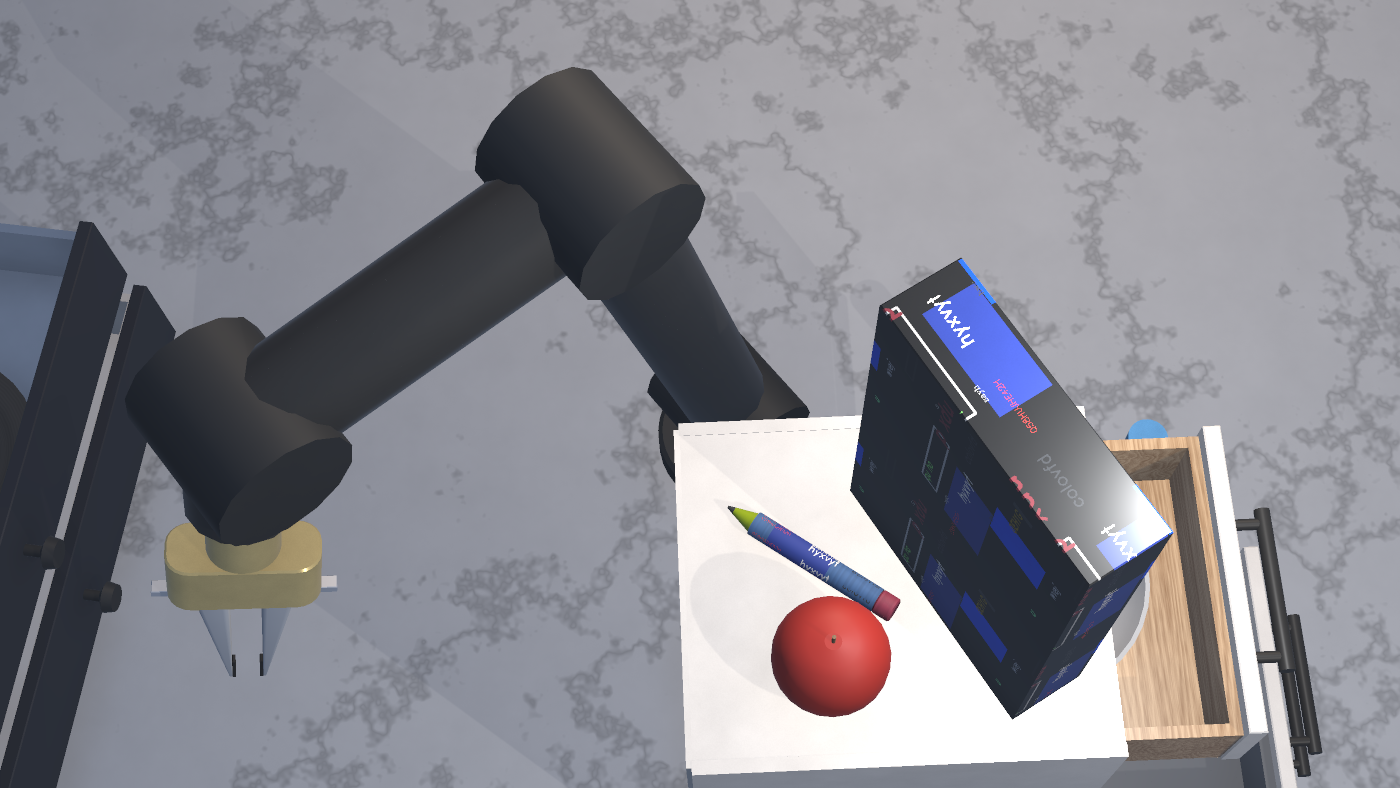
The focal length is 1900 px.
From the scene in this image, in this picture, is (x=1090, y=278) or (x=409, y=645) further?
(x=1090, y=278)

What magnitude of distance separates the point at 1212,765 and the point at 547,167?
0.784 meters

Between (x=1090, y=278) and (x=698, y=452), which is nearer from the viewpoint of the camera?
(x=698, y=452)

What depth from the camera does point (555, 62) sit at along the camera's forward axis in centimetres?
193.8

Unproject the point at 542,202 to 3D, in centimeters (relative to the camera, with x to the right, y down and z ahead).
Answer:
(-9.4, -11.5, 114.2)

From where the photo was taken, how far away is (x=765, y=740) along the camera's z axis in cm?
119.7

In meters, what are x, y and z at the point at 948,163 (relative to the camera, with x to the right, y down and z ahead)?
(0.246, -0.228, 1.884)

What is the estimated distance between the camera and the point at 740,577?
1.239 meters

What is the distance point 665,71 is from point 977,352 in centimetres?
100.9

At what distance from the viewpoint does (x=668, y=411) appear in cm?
167.2

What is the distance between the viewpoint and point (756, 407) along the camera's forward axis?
1624mm

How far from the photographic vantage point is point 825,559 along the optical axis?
1.226 meters

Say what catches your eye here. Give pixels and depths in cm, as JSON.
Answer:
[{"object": "box", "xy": [996, 490], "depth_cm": 98.7}]

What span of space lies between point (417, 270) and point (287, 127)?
82.0 cm

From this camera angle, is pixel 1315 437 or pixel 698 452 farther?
pixel 1315 437

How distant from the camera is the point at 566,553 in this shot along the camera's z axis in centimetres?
173.4

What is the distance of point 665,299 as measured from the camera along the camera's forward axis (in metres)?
1.300

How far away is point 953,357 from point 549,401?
33.54 inches
